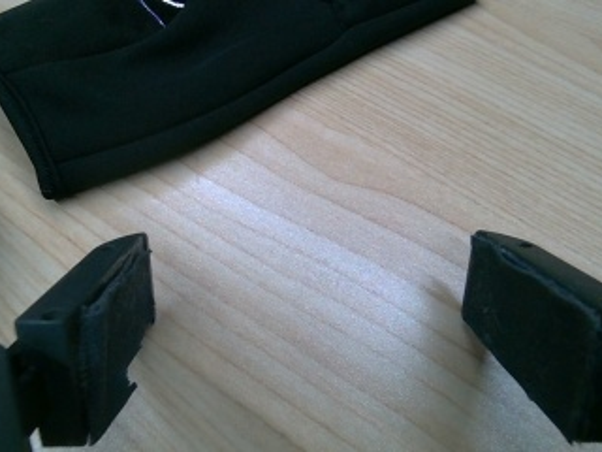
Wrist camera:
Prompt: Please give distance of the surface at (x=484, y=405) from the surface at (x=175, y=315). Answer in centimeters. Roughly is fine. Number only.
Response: 8

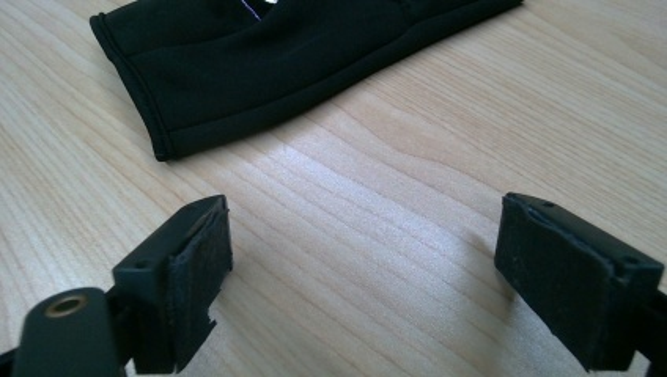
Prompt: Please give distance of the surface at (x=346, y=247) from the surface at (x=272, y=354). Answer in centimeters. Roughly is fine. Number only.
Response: 4

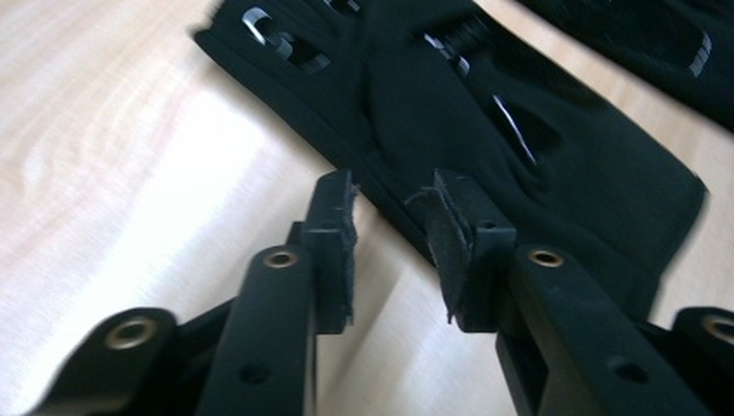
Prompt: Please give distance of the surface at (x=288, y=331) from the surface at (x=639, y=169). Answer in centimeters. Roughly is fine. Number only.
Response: 16

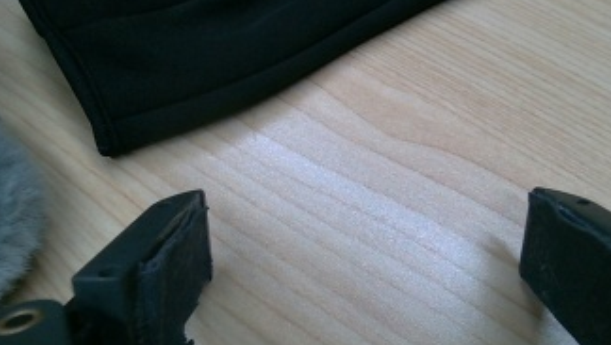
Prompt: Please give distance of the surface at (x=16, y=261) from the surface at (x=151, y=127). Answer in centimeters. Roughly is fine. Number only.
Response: 5

